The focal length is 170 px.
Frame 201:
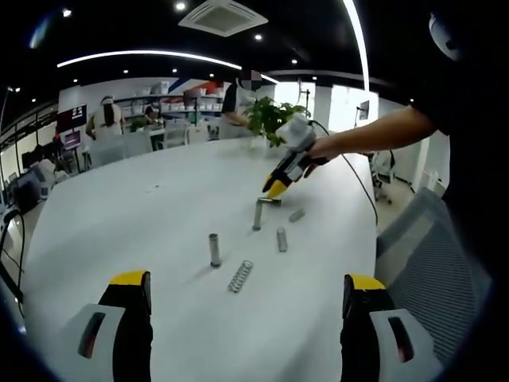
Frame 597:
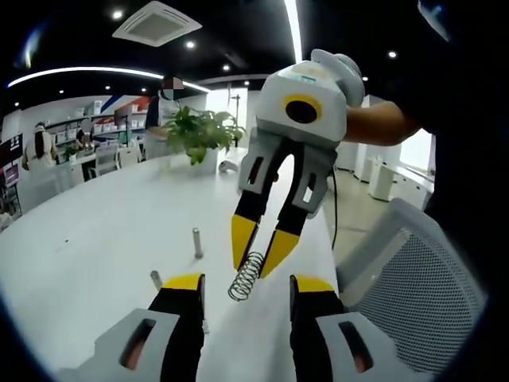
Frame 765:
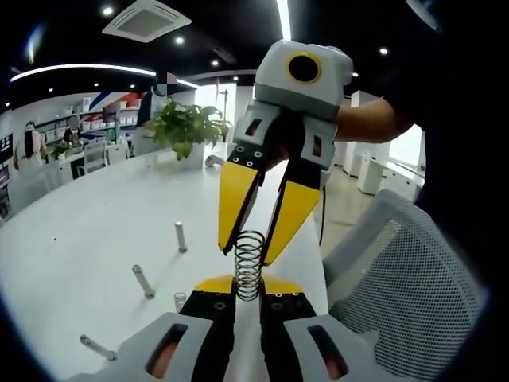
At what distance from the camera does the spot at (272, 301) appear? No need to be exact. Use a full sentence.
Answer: The z-distance from the camera to the spot at (272, 301) is 7cm.
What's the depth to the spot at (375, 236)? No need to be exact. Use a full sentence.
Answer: The camera sees the spot at (375, 236) at a depth of 20cm.
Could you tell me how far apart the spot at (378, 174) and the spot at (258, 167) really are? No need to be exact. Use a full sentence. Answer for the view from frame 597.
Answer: The real-world distance between the spot at (378, 174) and the spot at (258, 167) is approximately 392cm.
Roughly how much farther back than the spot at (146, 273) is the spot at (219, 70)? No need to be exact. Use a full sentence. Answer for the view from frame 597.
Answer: Seen from the camera, the spot at (219, 70) lies further off than the spot at (146, 273) by about 365cm.
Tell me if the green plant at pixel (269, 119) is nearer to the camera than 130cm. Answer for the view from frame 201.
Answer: Yes
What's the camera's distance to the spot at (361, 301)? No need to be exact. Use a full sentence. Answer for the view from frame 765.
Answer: Seen from the camera, the spot at (361, 301) lies at a depth of 17cm.
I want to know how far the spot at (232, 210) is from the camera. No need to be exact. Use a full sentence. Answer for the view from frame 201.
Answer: Looking through the camera, the spot at (232, 210) is about 37cm away.
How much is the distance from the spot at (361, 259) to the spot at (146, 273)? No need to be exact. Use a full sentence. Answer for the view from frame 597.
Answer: The 3D distance between the spot at (361, 259) and the spot at (146, 273) comes to 36cm.
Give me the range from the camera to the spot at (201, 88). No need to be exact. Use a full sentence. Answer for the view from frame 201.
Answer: From where the picture was taken, the spot at (201, 88) is about 446cm away.
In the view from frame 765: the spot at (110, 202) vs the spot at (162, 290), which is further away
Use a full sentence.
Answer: Comparing the spot at (162, 290) and the spot at (110, 202), the more distant object is the spot at (110, 202).
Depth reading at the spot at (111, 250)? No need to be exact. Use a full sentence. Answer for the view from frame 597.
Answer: The spot at (111, 250) has a depth from the camera of 24cm.
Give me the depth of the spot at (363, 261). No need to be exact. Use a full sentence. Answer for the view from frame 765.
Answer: From the look of it, the spot at (363, 261) is 21cm from the camera.
